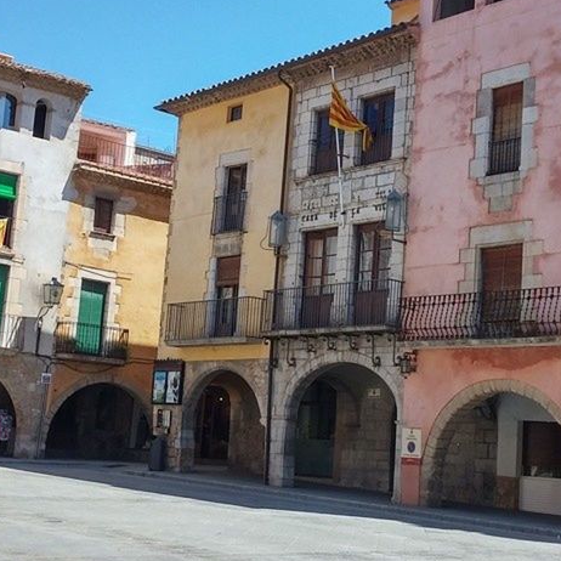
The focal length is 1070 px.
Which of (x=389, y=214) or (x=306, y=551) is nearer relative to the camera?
(x=306, y=551)

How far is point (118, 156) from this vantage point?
37373mm

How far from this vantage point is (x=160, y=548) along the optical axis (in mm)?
11241

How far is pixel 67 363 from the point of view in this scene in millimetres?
31190

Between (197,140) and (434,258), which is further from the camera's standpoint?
(197,140)

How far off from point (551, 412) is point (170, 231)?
1260 centimetres

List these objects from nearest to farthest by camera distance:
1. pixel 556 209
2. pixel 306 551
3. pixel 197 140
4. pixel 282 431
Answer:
pixel 306 551
pixel 556 209
pixel 282 431
pixel 197 140

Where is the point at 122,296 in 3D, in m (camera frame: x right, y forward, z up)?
(-4.86, 32.70, -0.50)

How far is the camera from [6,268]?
30.0 m

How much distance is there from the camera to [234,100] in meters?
27.2

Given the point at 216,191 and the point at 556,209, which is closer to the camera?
the point at 556,209

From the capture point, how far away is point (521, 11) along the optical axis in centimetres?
2081

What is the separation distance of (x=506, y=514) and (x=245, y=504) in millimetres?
5023

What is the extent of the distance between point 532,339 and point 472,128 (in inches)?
189

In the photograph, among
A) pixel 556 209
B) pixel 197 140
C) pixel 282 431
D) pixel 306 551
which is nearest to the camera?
pixel 306 551

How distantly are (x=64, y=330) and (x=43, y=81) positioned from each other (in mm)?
7316

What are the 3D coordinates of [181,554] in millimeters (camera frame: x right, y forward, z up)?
(-1006, 10875, -2780)

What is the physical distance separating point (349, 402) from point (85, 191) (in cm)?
1142

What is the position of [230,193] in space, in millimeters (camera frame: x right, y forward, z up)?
(-1271, 26909, 2189)

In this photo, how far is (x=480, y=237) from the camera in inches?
809

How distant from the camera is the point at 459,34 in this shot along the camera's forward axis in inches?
859

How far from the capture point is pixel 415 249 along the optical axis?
21.7 m

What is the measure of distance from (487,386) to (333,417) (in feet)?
24.1
